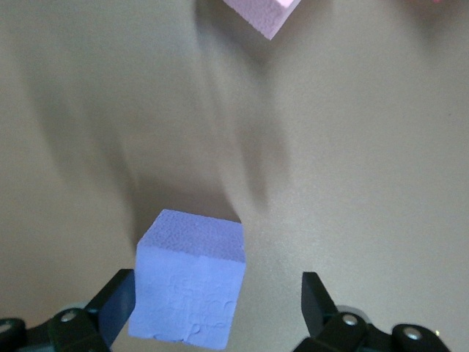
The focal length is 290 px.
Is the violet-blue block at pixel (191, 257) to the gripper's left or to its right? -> Left.
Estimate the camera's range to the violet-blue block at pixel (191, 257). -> 6.0 inches.
